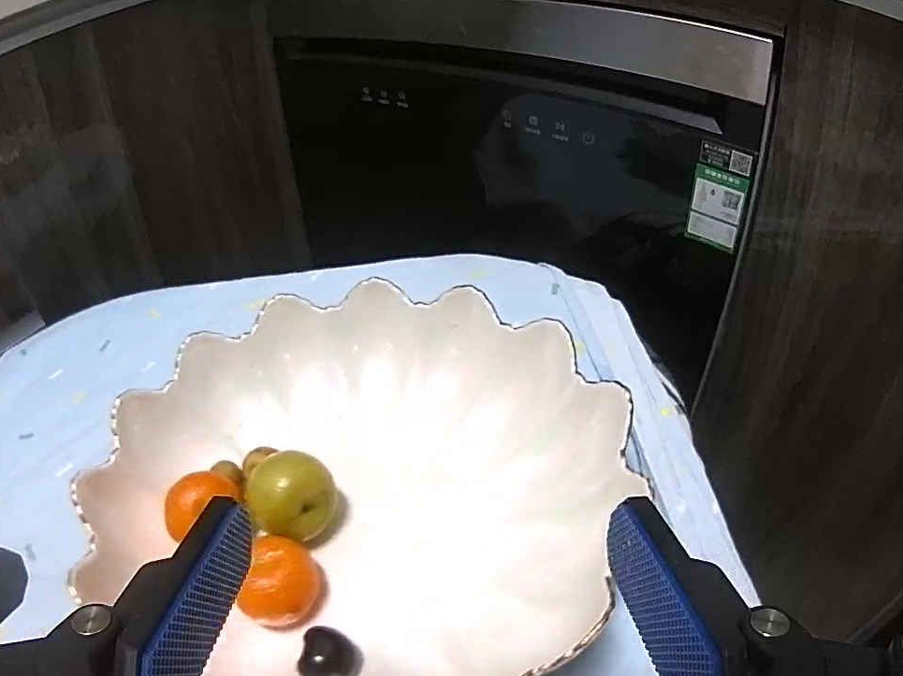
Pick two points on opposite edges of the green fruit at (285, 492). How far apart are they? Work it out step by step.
Physical span ~ 4.7 cm
Opposite edges: (246, 483), (336, 505)
Span in pixels = sqrt((336 - 246)**2 + (505 - 483)**2) = 93 px
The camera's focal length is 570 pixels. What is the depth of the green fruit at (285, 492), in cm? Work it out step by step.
Depth = focal length * physical span / span in pixels = 570 * 4.7 / 93 = 28.8 cm
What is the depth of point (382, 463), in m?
0.332
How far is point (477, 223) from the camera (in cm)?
58.5
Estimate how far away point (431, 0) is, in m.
0.456
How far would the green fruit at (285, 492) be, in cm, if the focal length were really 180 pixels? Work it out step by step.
Depth = focal length * physical span / span in pixels = 180 * 4.7 / 93 = 9.1 cm
